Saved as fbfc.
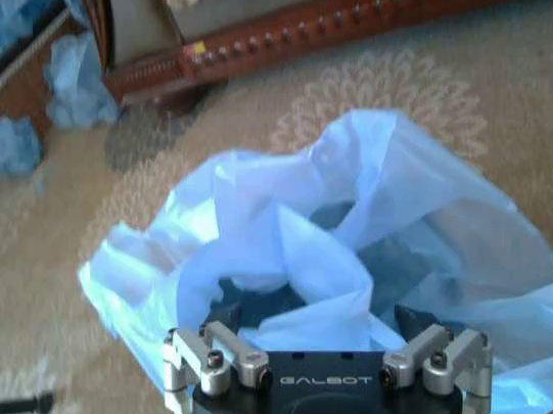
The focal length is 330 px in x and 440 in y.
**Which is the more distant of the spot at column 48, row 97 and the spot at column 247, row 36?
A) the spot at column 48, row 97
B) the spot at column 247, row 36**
A)

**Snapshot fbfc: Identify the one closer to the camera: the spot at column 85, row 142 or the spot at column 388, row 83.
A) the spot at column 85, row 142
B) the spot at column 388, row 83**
B)

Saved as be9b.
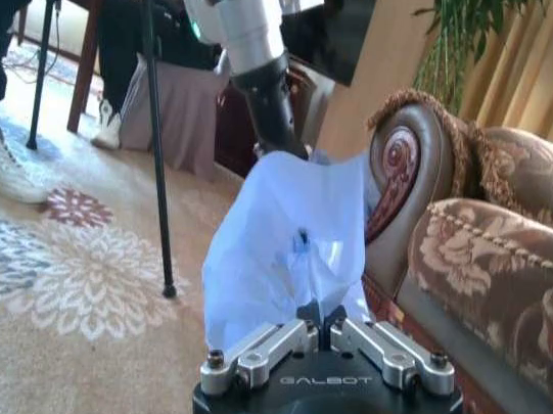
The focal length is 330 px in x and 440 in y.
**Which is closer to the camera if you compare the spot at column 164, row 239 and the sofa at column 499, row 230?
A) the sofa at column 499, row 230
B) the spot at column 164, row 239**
A)

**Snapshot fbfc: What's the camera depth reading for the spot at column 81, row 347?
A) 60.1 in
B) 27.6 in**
B)

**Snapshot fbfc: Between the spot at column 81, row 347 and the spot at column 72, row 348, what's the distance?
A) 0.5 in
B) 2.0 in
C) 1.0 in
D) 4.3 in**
C)

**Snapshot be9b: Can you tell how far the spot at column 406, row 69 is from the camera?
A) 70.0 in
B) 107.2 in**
B)

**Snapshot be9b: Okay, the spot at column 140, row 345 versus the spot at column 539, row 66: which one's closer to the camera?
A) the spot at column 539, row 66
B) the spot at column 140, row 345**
B)

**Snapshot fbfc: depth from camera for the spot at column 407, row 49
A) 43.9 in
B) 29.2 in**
B)

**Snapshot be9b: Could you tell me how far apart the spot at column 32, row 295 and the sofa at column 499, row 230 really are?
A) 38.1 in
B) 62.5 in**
A)

